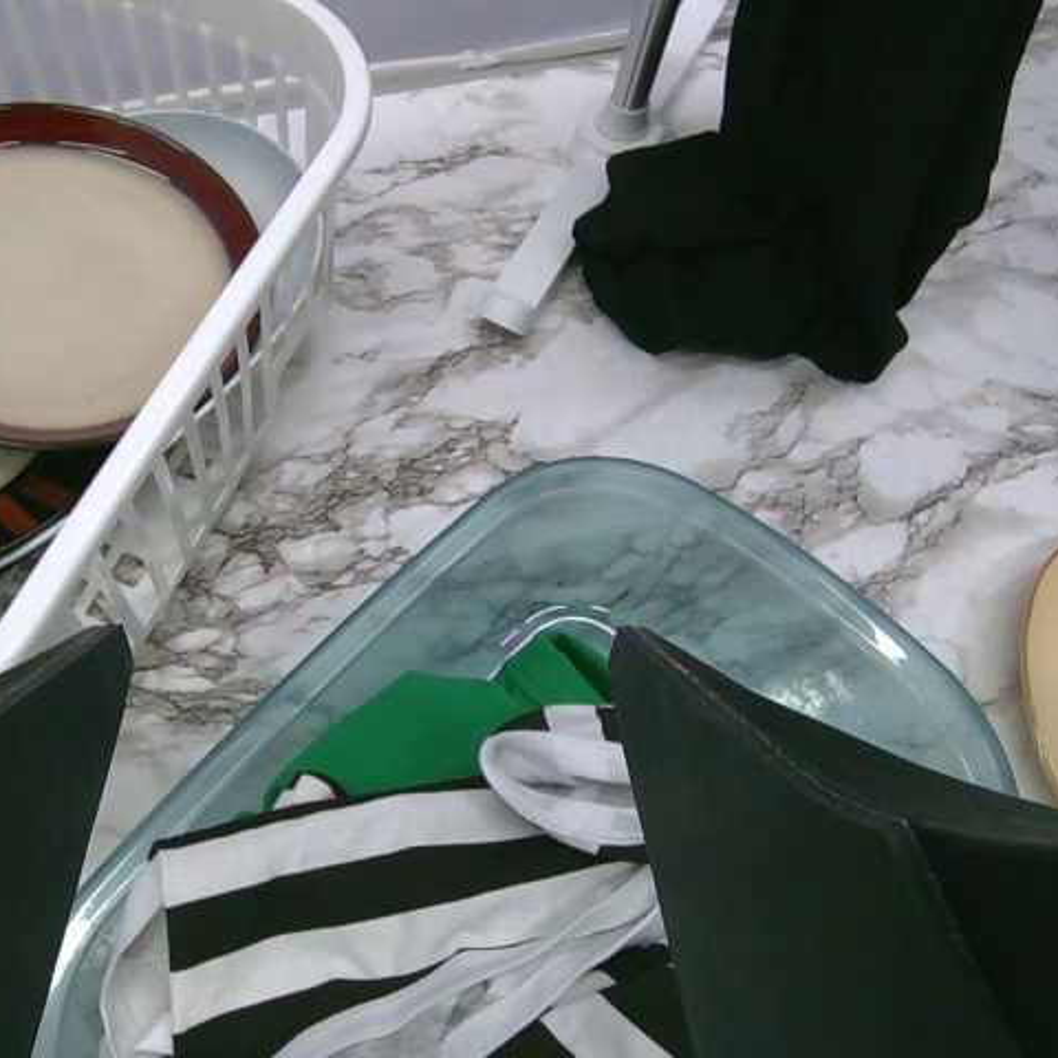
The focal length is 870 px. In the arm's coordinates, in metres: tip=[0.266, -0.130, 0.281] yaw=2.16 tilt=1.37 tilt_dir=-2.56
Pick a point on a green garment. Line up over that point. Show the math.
Green garment: at (415, 737)
Going straight down, the gripper lands at: (370, 825)
Error right in the picture ≈ 0.017 m
Error up in the picture ≈ 0.038 m
Picture right, in the arm's axes = (cos(yaw), sin(yaw)) = (cos(2.16), sin(2.16)) = (-0.556, 0.831)
Picture up, in the arm's axes = (-sin(yaw), cos(yaw)) = (-0.831, -0.556)
Move = error right × picture right + error up × picture up = 0.017 × (-0.556, 0.831) + 0.038 × (-0.831, -0.556) = (-0.041, -0.007) m
Goal = tip + move = (0.266, -0.130) + (-0.041, -0.007) = (0.225, -0.137) m
Length of the move = √((-0.041)² + (-0.007)²) = 0.042 m
Lined up before moving (within 0.02 m)? 0.042 ≥ 0.02, so no
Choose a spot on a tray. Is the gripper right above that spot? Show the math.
Tray: at (587, 545)
Going straight down, the gripper lands at: (370, 825)
Error right in the picture ≈ 0.110 m
Error up in the picture ≈ 0.154 m
Picture right, in the arm's axes = (cos(yaw), sin(yaw)) = (cos(2.16), sin(2.16)) = (-0.556, 0.831)
Picture up, in the arm's axes = (-sin(yaw), cos(yaw)) = (-0.831, -0.556)
Move = error right × picture right + error up × picture up = 0.110 × (-0.556, 0.831) + 0.154 × (-0.831, -0.556) = (-0.189, 0.006) m
Goal = tip + move = (0.266, -0.130) + (-0.189, 0.006) = (0.077, -0.124) m
Length of the move = √((-0.189)² + 0.006²) = 0.189 m
Lined up (within 0.02 m)? 0.189 ≥ 0.02, so no
